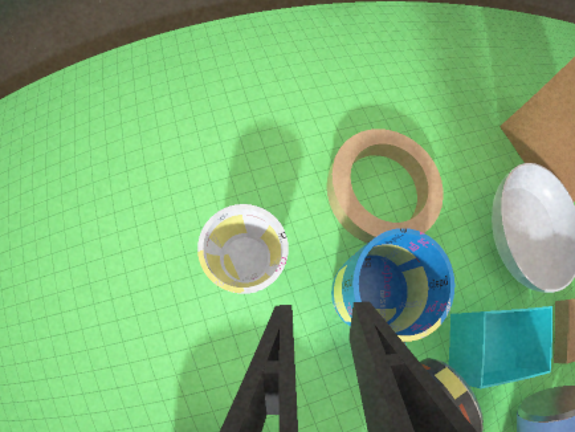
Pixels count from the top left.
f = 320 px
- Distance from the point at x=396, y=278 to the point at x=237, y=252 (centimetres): 14
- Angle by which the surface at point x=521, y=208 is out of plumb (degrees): 90
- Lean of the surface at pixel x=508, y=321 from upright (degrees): 90
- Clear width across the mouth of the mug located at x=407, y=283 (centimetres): 7
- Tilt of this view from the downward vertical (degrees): 18
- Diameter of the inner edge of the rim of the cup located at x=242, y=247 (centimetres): 5
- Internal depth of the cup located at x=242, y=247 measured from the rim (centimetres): 5
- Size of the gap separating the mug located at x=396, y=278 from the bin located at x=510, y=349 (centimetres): 5
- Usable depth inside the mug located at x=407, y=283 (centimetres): 7
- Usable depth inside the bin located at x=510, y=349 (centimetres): 5
